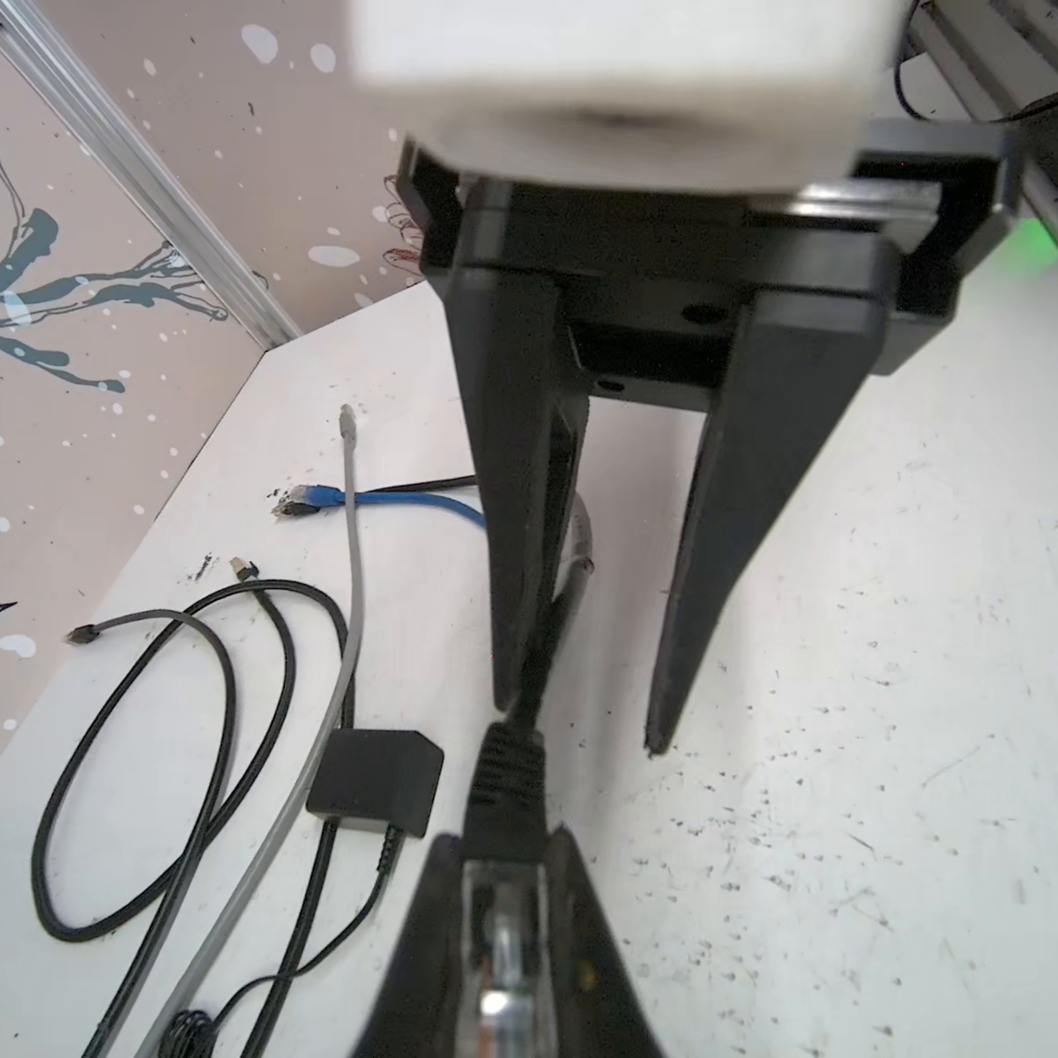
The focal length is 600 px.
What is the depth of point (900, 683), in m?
0.197
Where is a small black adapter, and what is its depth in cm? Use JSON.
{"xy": [375, 780], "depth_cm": 24.8}
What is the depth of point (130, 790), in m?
0.365
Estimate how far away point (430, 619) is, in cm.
32.6
